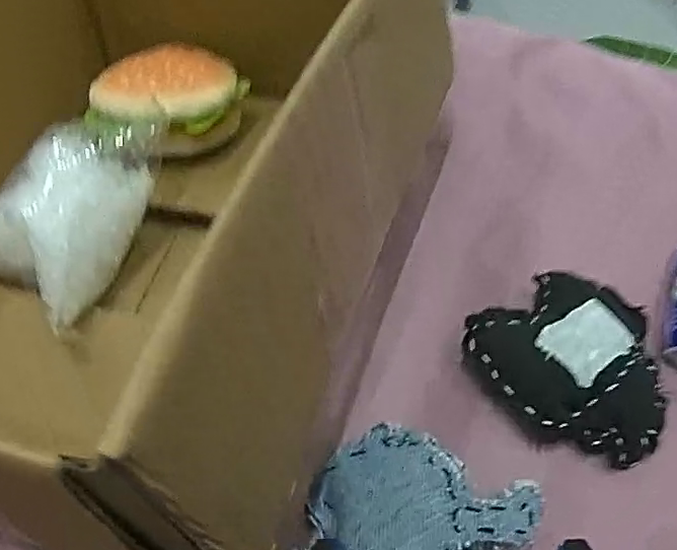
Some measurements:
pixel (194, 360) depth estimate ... 12.6cm
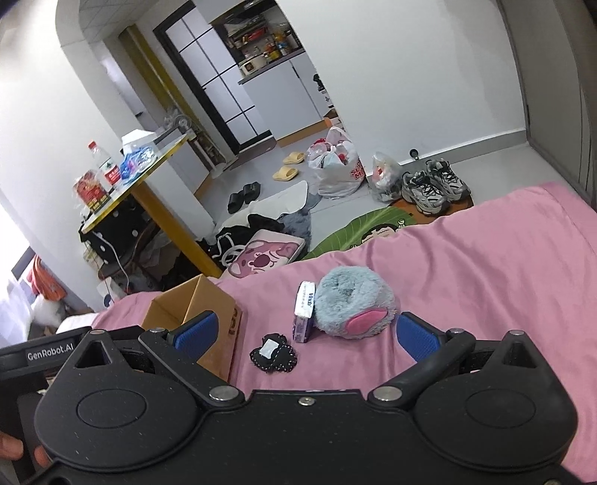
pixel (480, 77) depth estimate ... 86.6cm
